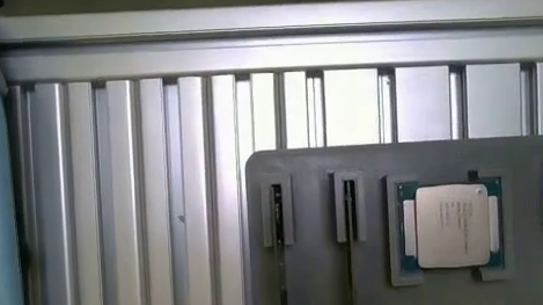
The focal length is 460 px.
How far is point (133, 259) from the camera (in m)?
0.257
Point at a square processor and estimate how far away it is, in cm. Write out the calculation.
Location: (453, 211)
Edge pixels: (451, 184), (456, 266)
Size in the image = √((456 - 451)² + (266 - 184)²) = 82 px
Real size ≈ 4.2 cm
Depth = focal length · real size / size in the image = 460 · 4.2 / 82 = 23.6 cm
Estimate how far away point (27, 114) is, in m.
0.258
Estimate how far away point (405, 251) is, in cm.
23.5
